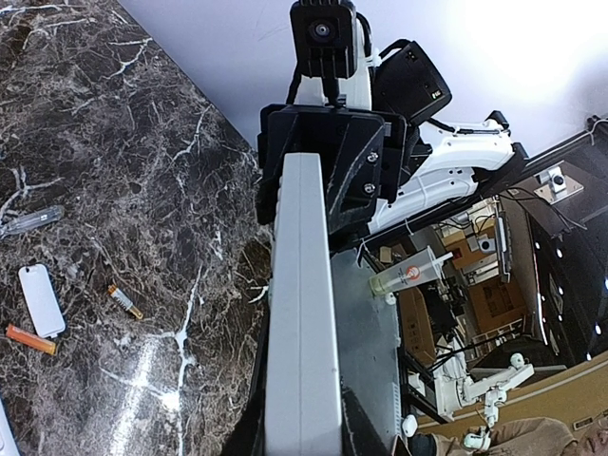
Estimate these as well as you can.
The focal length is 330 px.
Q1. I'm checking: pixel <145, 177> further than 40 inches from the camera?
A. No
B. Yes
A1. A

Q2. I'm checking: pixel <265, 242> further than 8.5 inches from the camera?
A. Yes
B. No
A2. A

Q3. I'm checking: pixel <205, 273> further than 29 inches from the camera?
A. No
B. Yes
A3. A

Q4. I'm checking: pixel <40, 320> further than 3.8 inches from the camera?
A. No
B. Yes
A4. B

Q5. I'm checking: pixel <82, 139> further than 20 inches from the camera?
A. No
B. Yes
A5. A

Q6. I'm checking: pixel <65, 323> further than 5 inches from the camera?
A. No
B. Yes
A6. B

